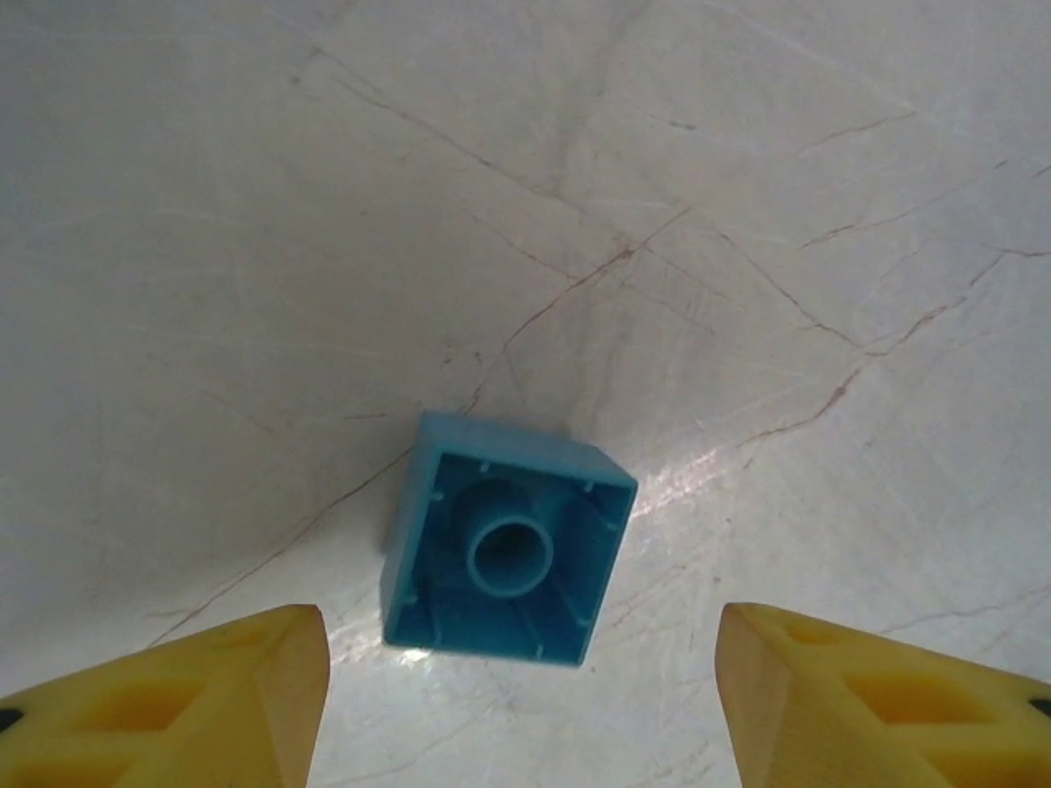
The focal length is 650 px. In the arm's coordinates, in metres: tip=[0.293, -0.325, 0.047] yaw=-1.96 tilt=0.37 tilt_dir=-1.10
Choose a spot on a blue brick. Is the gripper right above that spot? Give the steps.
Blue brick: pixel (506, 558)
Going straight down, the gripper lands at: (511, 619)
Gap right in the image ≈ 0.001 m
Gap up in the image ≈ 0.008 m
Image right, in the arm's axes = (cos(yaw), sin(yaw)) = (cos(-1.96), sin(-1.96)) = (-0.379, -0.925)
Image up, in the arm's axes = (-sin(yaw), cos(yaw)) = (0.925, -0.379)
Move = gap right × image right + gap up × image up = 0.001 × (-0.379, -0.925) + 0.008 × (0.925, -0.379) = (0.007, -0.004) m
New position = tip + move = (0.293, -0.325) + (0.007, -0.004) = (0.300, -0.329) m
Length of the move = √(0.007² + (-0.004)²) = 0.008 m
Lined up (within 0.02 m)? 0.008 < 0.02, so yes
